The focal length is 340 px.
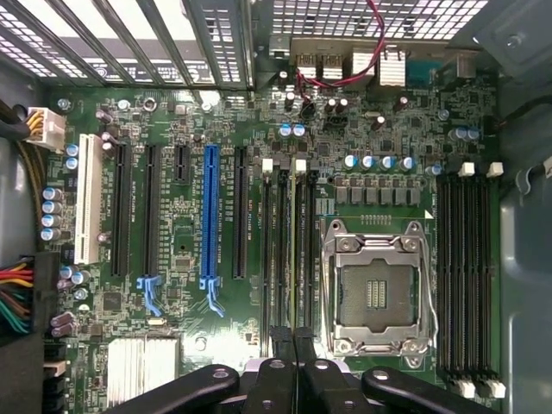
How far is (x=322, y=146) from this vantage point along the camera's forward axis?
0.246 m

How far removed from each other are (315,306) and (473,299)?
11.4 cm

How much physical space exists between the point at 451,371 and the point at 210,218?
0.200m

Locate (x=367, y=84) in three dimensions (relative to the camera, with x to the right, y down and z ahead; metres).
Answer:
(0.065, -0.089, 0.237)

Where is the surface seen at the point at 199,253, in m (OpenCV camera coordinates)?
(-0.053, 0.030, 0.240)

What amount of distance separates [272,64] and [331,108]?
0.052 m

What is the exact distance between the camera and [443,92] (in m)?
0.251

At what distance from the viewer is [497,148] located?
251mm

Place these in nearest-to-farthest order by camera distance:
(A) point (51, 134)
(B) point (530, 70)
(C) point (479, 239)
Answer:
(B) point (530, 70) → (A) point (51, 134) → (C) point (479, 239)

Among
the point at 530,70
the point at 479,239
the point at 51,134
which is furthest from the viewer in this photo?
the point at 479,239

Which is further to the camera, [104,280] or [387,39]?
[104,280]

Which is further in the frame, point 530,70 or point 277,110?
point 277,110

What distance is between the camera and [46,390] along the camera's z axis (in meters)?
0.224

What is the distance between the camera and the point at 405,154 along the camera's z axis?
24.7 cm

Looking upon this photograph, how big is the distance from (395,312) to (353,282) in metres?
0.037

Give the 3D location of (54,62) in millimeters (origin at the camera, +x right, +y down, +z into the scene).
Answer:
(-137, -92, 208)

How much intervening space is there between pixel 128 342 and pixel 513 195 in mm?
287

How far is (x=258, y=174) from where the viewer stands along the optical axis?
0.243 meters

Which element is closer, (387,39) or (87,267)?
(387,39)

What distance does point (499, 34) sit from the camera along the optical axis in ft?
0.616

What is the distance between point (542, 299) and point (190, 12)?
0.859 feet

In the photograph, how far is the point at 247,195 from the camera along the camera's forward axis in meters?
0.241

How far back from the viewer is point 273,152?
0.802ft
